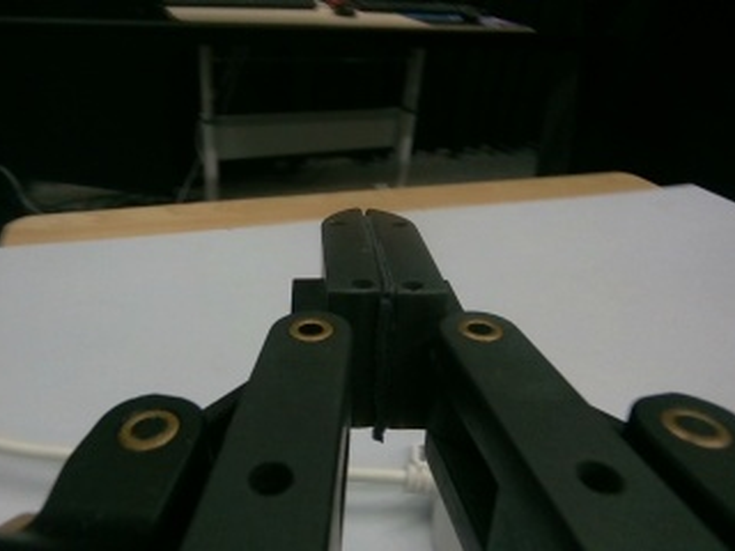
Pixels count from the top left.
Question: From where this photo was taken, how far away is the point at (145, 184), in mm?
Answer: Around 1941mm.

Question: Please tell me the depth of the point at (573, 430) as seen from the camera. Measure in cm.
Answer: Around 5.9cm.

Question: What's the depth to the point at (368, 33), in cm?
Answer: Around 121.2cm.

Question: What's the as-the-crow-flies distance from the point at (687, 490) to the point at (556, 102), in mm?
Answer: Around 1826mm.

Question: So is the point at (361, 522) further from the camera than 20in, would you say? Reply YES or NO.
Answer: NO.

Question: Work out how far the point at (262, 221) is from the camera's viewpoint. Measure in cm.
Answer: Around 51.8cm.

